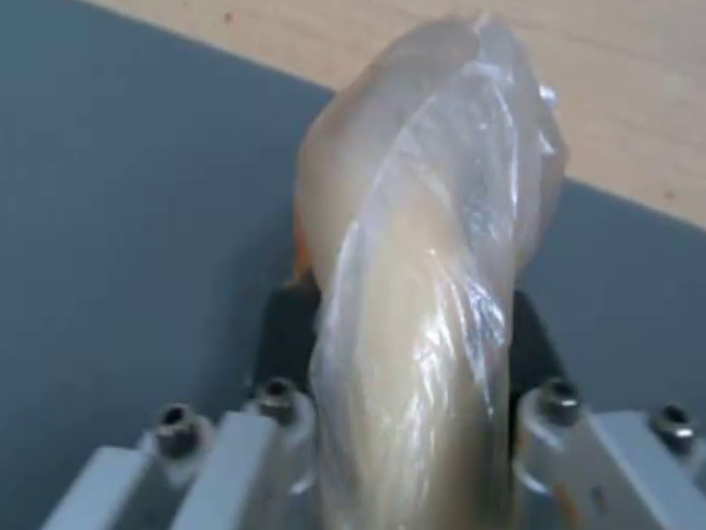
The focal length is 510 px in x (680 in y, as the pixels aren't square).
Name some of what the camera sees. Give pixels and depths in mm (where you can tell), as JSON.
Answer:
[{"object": "knotted beige pouch", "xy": [427, 257]}, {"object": "mat", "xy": [28, 227], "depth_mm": 151}]

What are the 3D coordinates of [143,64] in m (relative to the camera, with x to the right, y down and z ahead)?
(-0.082, -0.059, 0.199)

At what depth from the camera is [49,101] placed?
18.1 centimetres

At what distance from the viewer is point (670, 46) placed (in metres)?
0.28

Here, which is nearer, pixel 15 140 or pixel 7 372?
pixel 7 372

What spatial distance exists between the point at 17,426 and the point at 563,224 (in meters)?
0.17

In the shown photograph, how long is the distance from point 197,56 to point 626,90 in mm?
196

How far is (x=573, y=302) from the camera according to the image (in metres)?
0.17

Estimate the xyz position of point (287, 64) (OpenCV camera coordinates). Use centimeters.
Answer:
(-2.7, -6.3, 21.5)

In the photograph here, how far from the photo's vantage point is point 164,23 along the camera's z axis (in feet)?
0.71

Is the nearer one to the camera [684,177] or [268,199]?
[268,199]

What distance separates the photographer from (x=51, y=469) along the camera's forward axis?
11.6 centimetres

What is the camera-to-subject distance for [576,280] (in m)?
0.17

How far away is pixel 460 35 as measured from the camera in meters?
0.13

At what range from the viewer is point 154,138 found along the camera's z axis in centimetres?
17.9

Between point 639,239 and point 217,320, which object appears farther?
point 639,239

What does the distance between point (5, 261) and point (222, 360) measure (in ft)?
0.22
